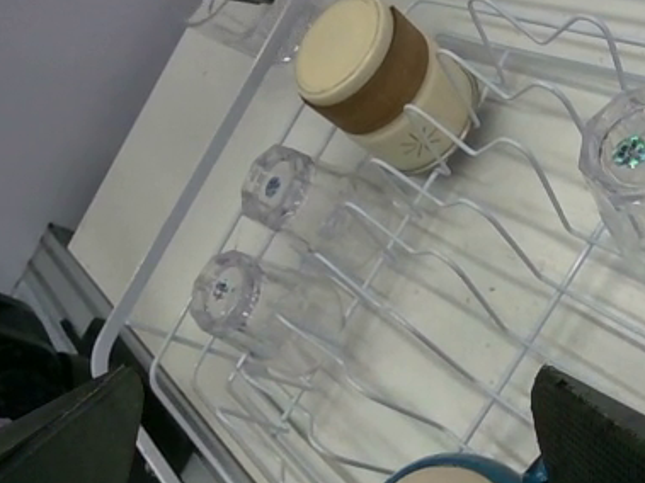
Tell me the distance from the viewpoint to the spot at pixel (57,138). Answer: 723 millimetres
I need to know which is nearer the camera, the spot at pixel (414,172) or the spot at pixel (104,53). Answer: the spot at pixel (414,172)
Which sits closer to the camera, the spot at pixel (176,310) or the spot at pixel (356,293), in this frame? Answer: the spot at pixel (356,293)
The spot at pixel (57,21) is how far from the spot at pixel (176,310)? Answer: 334 millimetres
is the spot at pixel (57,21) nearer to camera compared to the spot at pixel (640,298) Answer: nope
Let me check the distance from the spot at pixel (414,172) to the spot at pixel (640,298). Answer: 147 millimetres
